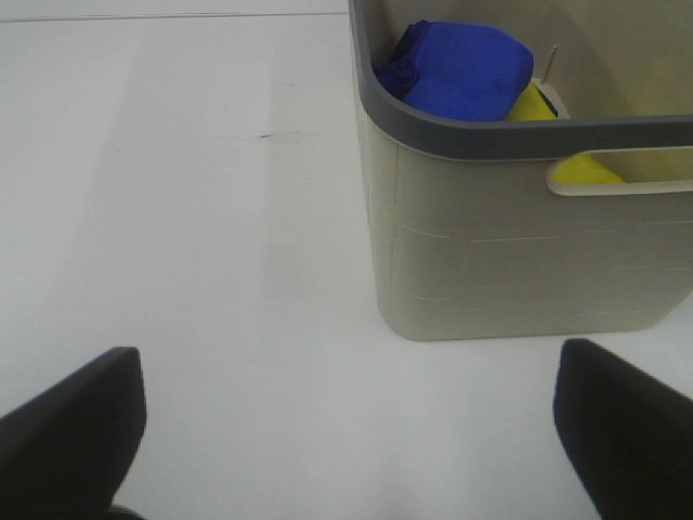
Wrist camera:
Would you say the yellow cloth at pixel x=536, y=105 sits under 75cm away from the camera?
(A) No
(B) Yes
(B) Yes
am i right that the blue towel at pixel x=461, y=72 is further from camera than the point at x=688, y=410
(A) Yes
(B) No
(A) Yes
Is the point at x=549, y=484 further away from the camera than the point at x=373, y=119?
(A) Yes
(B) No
(A) Yes
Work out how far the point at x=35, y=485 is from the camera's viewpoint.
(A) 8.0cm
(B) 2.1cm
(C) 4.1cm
(A) 8.0cm
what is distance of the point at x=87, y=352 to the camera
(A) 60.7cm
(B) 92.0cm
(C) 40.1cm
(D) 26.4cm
(C) 40.1cm
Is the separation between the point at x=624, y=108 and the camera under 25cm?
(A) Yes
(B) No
(B) No
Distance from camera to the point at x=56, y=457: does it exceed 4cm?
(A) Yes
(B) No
(A) Yes
